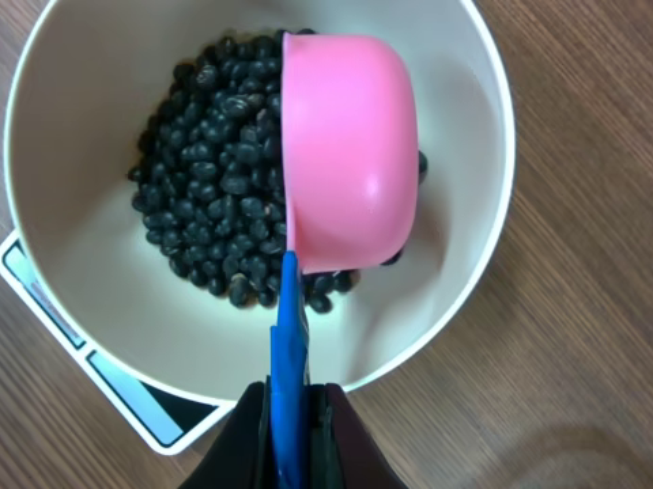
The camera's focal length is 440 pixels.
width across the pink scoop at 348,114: 3.8 cm
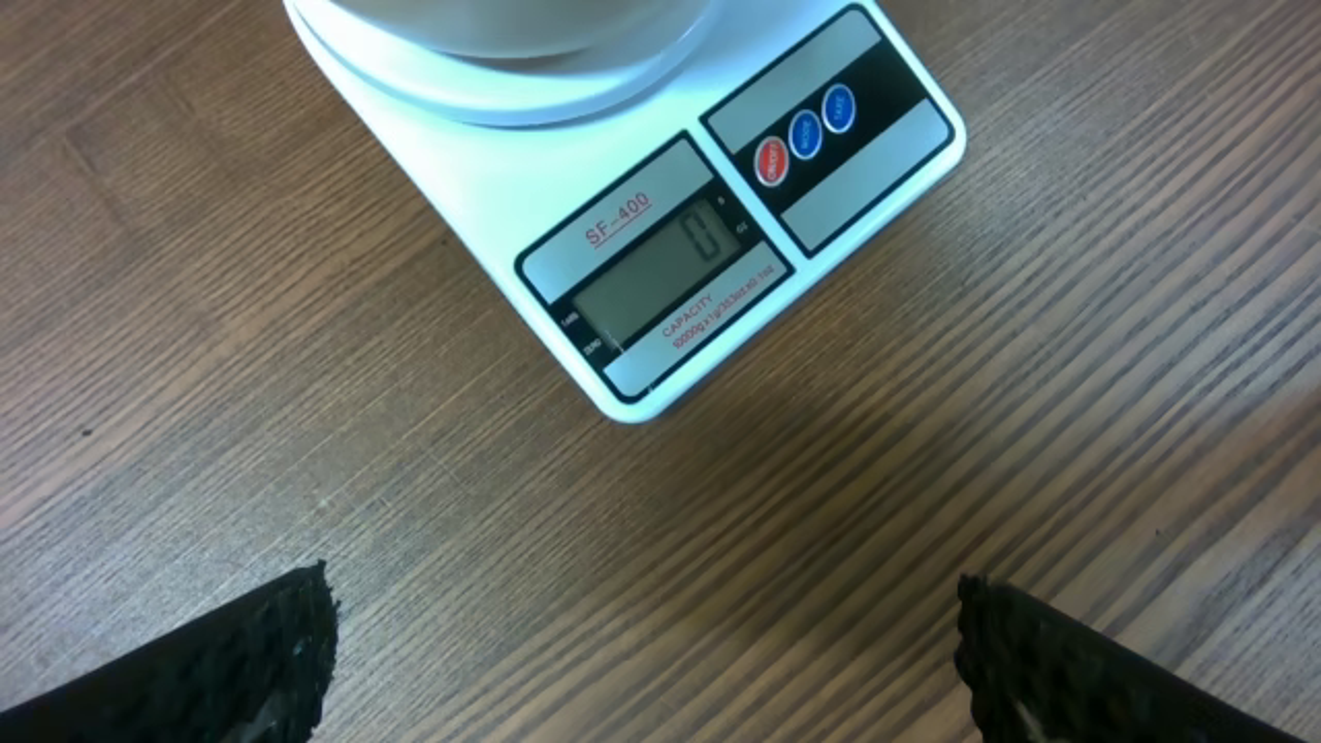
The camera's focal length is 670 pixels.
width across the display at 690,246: 2.0 cm
